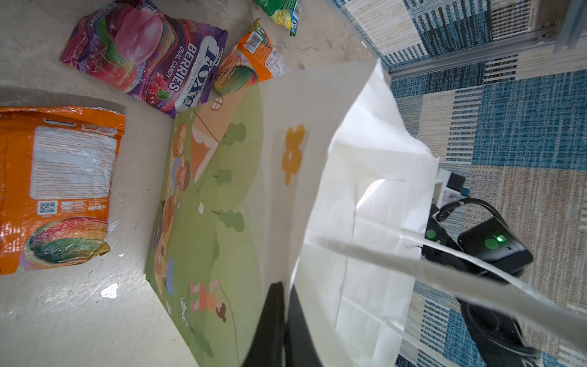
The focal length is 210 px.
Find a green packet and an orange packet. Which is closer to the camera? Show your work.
Green packet: pixel (288, 17), depth ≈ 36.1 cm
Orange packet: pixel (60, 144), depth ≈ 19.1 cm
Compare the depths: 19.1 < 36.1
Closer to the camera: orange packet
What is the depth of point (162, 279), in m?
0.218
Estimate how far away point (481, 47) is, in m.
0.580
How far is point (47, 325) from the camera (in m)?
0.219
